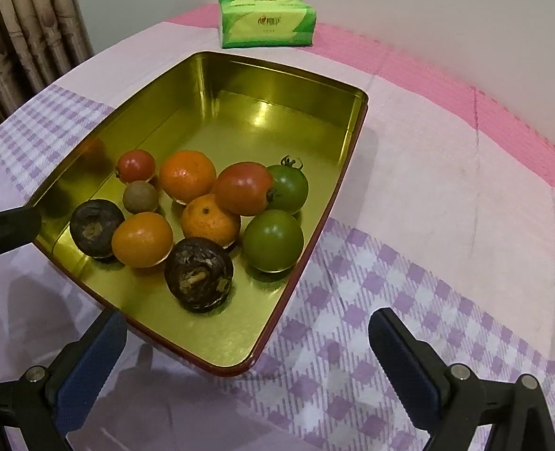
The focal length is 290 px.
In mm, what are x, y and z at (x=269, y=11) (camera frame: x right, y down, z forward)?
(-3, -287, 316)

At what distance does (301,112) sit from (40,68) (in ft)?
3.463

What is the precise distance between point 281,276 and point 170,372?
8.9 cm

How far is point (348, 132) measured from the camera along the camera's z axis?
0.255 metres

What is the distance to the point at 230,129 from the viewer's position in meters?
0.250

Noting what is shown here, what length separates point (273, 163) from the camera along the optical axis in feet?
0.758

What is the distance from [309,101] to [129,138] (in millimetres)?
165

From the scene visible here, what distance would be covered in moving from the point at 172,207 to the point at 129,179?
3.9 cm

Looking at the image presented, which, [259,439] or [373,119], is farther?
[373,119]

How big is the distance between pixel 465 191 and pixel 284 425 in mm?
249

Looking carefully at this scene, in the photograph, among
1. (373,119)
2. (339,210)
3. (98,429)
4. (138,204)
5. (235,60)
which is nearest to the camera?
(98,429)

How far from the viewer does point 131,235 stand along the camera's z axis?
0.518ft

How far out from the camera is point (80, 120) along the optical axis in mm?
257

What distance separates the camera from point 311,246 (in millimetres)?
142

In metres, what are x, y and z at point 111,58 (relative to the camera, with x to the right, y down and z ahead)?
(-0.251, -0.263, 0.345)

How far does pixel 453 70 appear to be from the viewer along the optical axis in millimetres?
376

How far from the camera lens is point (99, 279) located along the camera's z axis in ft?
0.549

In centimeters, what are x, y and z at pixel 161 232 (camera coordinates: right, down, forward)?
(-6.9, 0.4, 16.5)

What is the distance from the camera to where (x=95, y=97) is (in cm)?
28.2

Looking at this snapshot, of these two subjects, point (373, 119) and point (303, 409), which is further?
point (373, 119)

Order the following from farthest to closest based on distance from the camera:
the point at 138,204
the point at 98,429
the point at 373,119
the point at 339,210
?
the point at 373,119 → the point at 339,210 → the point at 138,204 → the point at 98,429

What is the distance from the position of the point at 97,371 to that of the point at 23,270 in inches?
6.53

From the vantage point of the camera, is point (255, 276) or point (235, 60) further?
point (235, 60)
